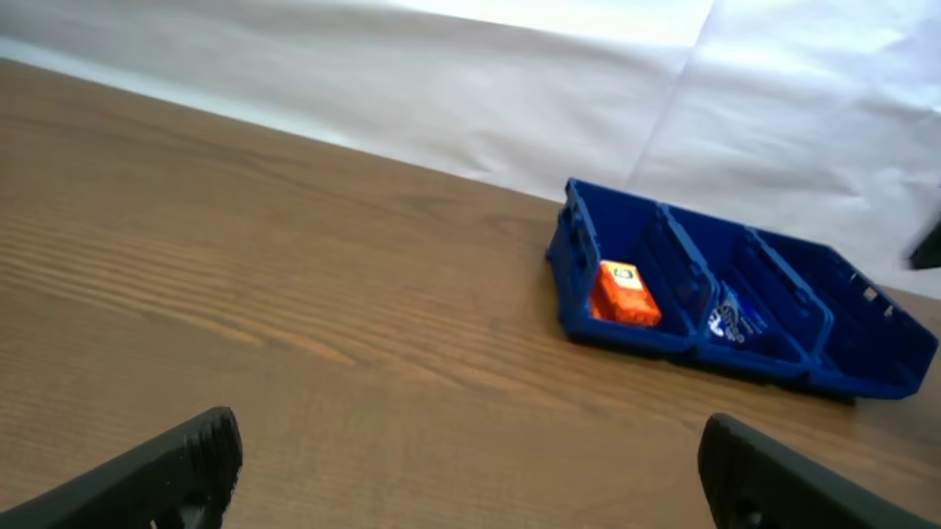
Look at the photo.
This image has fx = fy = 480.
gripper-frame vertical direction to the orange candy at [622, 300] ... Down.
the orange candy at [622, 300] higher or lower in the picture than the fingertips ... Higher.
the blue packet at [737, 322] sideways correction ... Right by 22.5 cm.
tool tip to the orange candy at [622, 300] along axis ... 26.8 cm.
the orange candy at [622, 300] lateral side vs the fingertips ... Right.
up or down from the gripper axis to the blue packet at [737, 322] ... Down.
